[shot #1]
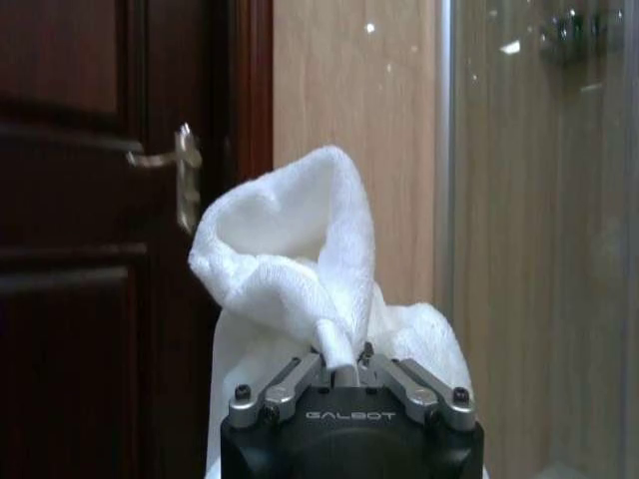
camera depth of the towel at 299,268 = 206 mm
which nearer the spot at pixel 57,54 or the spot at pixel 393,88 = The spot at pixel 57,54
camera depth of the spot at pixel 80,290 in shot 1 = 545 mm
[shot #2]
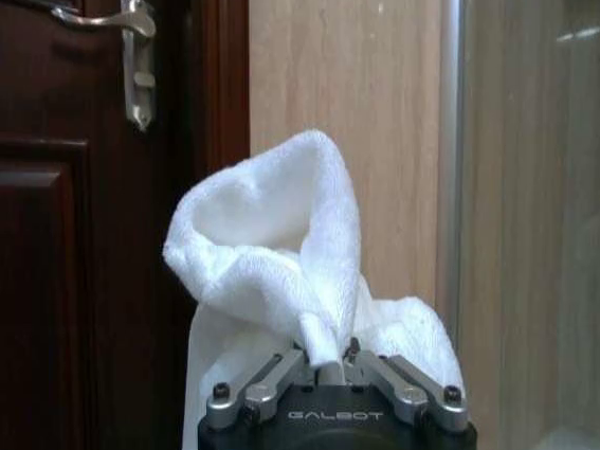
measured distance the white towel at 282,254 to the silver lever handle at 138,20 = 441 mm
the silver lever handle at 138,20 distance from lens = 511 mm
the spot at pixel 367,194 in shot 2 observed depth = 667 mm
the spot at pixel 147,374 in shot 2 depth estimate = 545 mm
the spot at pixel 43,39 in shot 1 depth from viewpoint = 513 mm
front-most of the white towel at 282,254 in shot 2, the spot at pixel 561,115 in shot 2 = The white towel at 282,254 in shot 2
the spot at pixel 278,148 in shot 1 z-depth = 626 mm
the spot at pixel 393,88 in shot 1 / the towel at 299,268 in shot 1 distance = 679 mm
